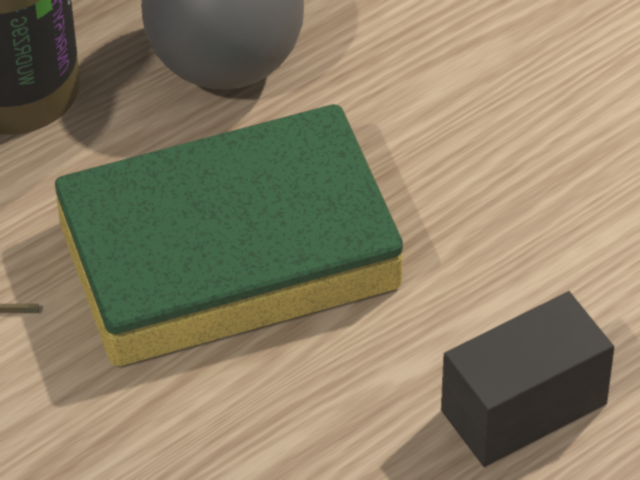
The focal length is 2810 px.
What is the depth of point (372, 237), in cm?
92.3
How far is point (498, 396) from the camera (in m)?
0.875
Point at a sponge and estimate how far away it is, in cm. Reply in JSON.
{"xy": [228, 234], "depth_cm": 92.5}
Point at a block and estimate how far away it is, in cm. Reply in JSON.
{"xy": [526, 378], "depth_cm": 87.9}
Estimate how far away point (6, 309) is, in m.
0.934
